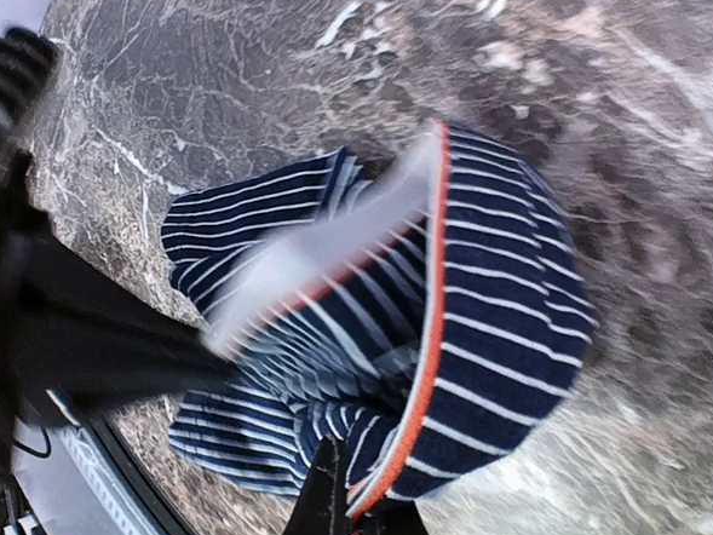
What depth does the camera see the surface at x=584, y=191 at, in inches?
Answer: Approx. 4.9 inches
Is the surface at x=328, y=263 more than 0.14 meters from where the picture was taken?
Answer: Nope
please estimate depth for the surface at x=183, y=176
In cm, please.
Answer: Approx. 20.8 centimeters
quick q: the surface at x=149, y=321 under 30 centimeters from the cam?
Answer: Yep
